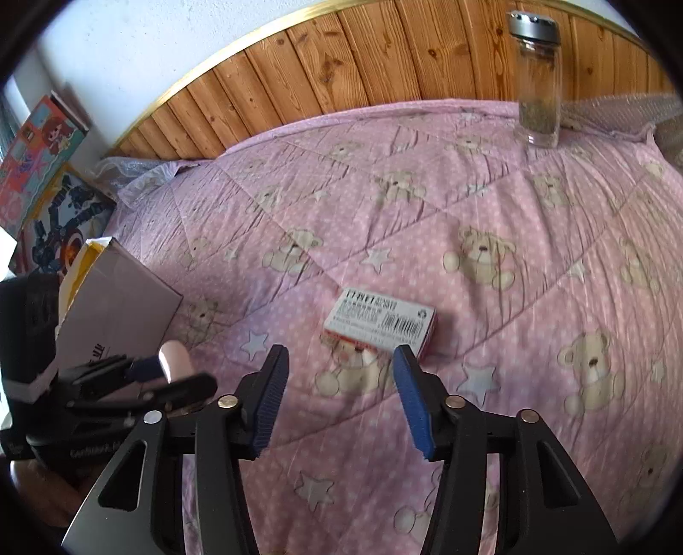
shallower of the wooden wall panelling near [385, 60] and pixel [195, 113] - the wooden wall panelling near [385, 60]
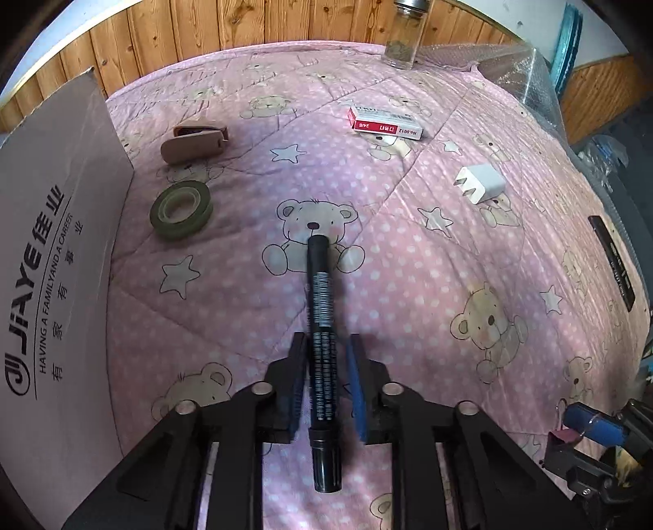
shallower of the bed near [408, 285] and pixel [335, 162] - the bed near [408, 285]
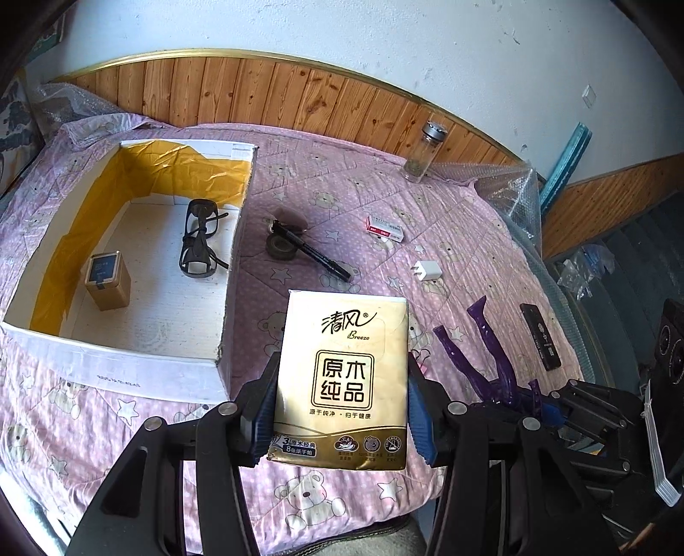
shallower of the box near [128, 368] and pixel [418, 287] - the box near [128, 368]
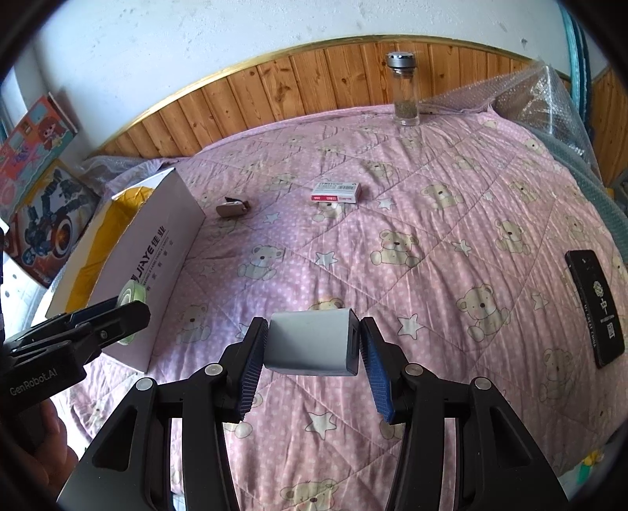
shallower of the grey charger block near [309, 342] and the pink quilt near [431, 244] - the grey charger block
